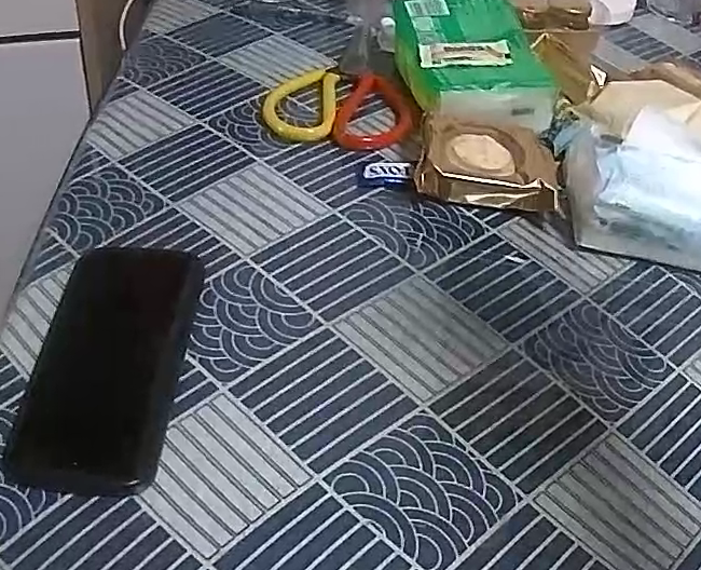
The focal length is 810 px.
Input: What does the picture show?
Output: A black phone lies on a patterned tablecloth, with scissors and assorted packets near the far side of the table.
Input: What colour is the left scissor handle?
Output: Yellow
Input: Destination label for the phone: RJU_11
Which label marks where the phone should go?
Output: RJU_11
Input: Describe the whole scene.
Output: A table is covered with a dark blue and grey cloth patterned with stripes and overlapping arcs. A black phone lies on the left, while scissors with one yellow and one red-orange handle sit farther back. Beside them are a green package, a gold-coloured wrapper and a clear plastic package.
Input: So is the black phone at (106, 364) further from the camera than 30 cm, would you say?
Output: yes
